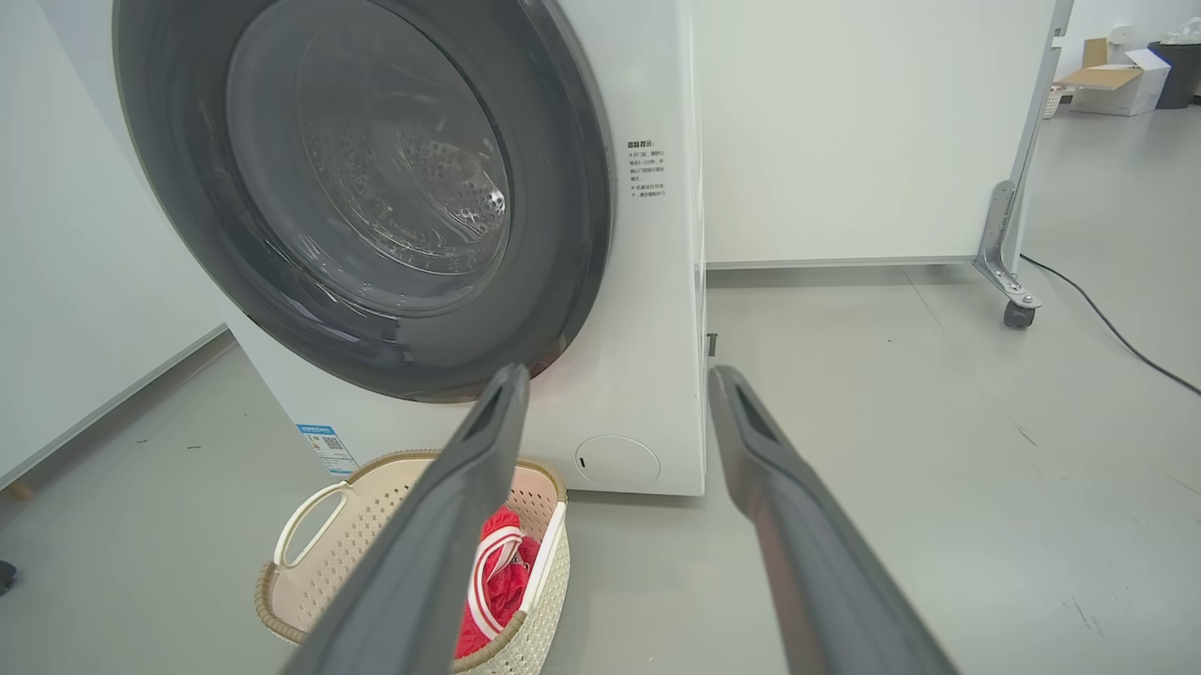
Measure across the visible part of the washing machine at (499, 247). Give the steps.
Physical span ≈ 47.6 cm
Opposite edges: (190, 247), (702, 247)
Span in pixels = 702 − 190 = 512 px
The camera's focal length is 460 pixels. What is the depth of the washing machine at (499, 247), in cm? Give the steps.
Depth = focal length × physical span / span in pixels = 460 × 47.6 / 512 = 42.8 cm
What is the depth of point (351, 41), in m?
0.361
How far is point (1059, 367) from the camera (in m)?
0.688
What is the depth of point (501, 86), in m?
0.311
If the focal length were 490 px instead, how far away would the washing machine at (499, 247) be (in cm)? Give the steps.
Depth = focal length × physical span / span in pixels = 490 × 47.6 / 512 = 45.6 cm
